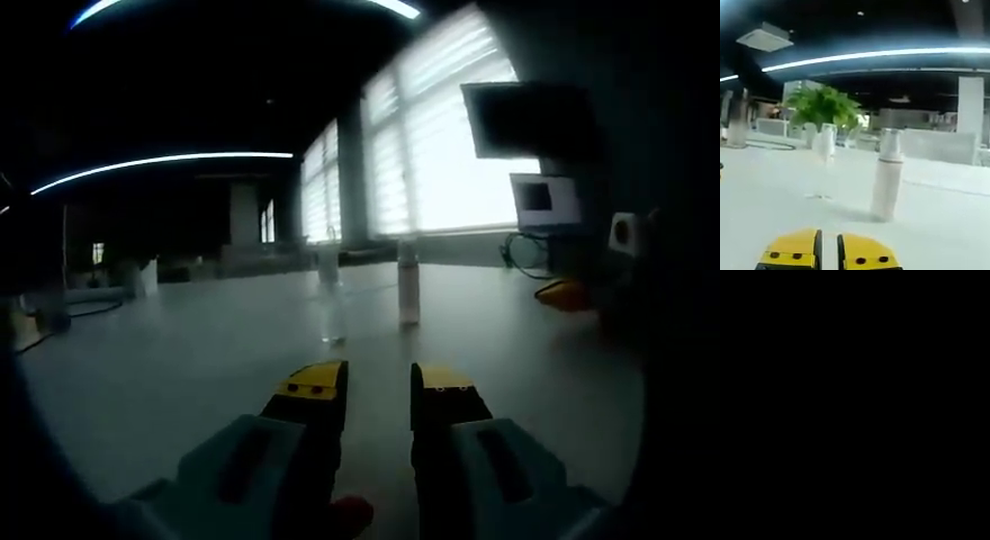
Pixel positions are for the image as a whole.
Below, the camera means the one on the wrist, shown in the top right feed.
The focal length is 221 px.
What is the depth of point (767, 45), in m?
4.186
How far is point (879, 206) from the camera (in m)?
0.276
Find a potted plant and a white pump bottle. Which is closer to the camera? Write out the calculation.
Potted plant: pixel (823, 105), depth ~ 97.3 cm
White pump bottle: pixel (886, 174), depth ~ 27.2 cm
Comparison: 27.2 < 97.3
Answer: white pump bottle
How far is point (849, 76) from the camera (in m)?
5.502
